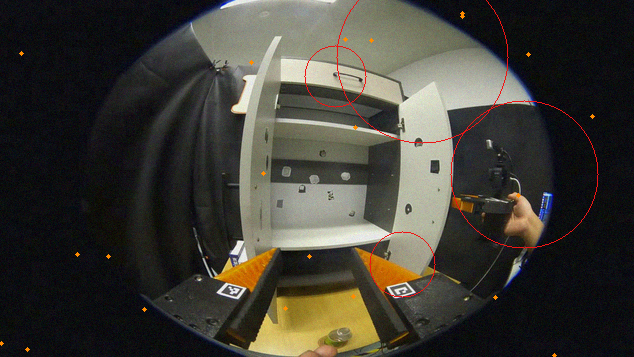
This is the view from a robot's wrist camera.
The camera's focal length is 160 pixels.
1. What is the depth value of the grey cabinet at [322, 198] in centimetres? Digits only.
74.0
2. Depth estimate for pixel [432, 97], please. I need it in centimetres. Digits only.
32.7
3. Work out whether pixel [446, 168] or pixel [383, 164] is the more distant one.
pixel [383, 164]
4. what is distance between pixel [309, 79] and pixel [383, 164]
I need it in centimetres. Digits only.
48.5
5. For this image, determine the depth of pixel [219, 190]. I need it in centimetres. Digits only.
70.1
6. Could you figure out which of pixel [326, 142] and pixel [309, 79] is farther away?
pixel [326, 142]
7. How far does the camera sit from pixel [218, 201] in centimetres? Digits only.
70.4
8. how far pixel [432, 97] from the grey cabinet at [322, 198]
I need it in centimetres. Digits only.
65.9
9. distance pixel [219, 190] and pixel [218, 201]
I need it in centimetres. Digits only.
6.3
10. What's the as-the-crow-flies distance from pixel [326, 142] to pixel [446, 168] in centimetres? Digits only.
54.1
